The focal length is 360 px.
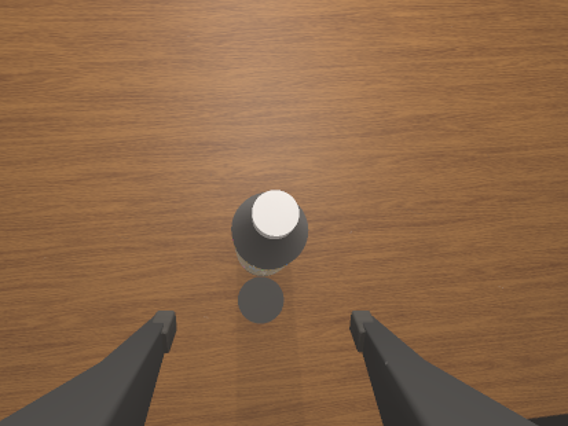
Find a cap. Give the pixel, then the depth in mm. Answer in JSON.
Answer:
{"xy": [260, 300], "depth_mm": 387}

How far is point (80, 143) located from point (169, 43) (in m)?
0.168

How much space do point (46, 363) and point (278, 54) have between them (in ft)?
1.484

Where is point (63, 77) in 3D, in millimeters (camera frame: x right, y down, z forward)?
(-269, -163, 443)

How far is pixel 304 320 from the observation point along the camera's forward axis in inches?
15.99

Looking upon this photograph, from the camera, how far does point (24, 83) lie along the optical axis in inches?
17.16

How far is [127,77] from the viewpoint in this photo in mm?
451

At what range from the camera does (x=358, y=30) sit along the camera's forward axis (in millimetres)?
498

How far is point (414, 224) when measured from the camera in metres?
0.445

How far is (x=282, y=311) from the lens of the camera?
1.332 ft

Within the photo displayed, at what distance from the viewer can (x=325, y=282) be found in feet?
1.373

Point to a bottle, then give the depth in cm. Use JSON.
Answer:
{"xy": [272, 224], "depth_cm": 22.8}

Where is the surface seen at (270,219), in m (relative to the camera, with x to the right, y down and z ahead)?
(-0.009, 0.005, 0.229)

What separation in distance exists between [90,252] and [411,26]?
499mm

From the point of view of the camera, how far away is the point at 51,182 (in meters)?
0.413
